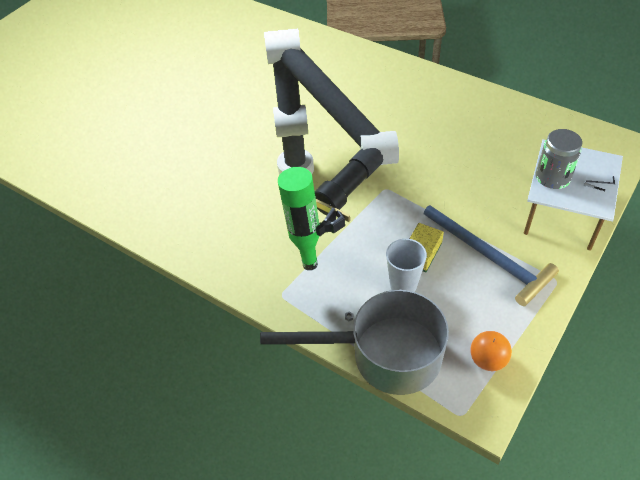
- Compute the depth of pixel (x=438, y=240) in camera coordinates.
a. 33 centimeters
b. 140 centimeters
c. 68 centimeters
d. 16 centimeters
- b
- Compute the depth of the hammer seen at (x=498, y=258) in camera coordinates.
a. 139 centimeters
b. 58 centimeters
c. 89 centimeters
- a
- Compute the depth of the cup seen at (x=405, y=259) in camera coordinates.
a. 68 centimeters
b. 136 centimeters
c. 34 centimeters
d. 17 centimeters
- b
